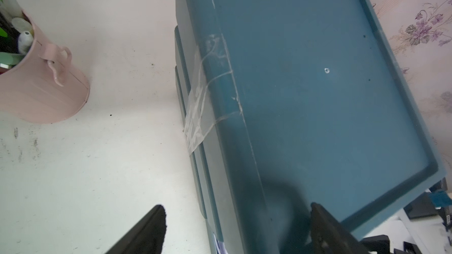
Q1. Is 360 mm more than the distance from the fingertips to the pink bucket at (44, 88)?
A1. yes

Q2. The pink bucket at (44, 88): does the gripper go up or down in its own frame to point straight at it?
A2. up

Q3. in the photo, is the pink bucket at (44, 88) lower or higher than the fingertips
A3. higher

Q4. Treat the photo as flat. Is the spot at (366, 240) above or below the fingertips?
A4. below

